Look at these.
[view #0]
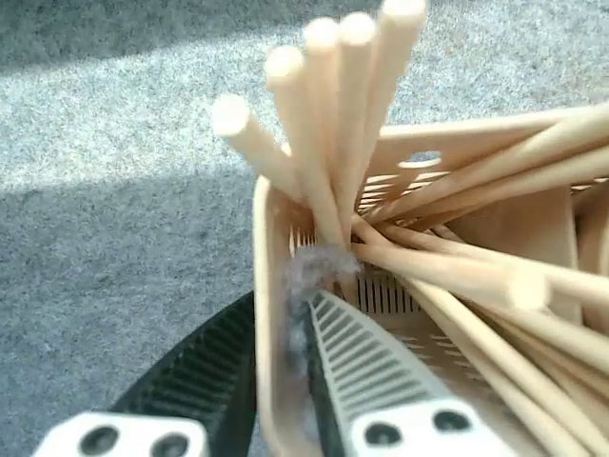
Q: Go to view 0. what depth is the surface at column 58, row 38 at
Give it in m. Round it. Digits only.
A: 0.25
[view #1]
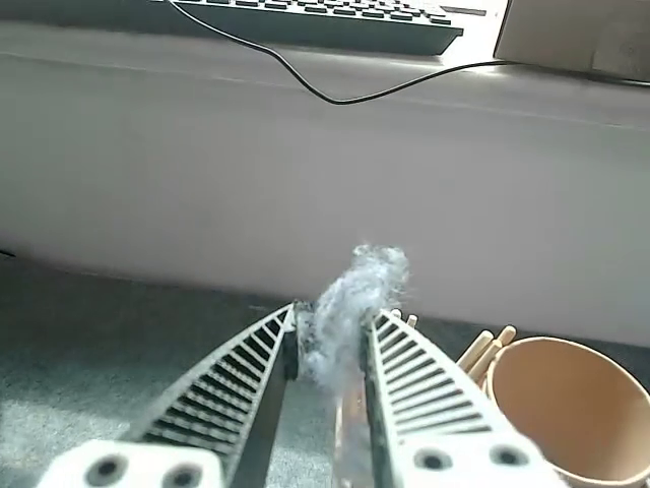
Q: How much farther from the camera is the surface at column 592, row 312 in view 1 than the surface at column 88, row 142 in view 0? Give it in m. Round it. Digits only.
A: 0.21
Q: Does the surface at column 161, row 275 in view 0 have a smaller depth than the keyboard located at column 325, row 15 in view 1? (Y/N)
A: Y
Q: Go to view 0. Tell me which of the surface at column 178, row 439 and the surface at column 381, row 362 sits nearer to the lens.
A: surface at column 178, row 439
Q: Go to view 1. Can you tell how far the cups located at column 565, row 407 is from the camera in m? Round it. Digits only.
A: 0.25
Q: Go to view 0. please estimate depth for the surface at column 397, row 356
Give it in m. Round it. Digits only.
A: 0.10
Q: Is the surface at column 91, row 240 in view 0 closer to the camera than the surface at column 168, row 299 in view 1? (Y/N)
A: Y
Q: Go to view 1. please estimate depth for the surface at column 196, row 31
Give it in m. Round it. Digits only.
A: 0.33
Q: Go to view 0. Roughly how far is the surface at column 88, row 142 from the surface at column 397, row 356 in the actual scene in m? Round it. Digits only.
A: 0.23
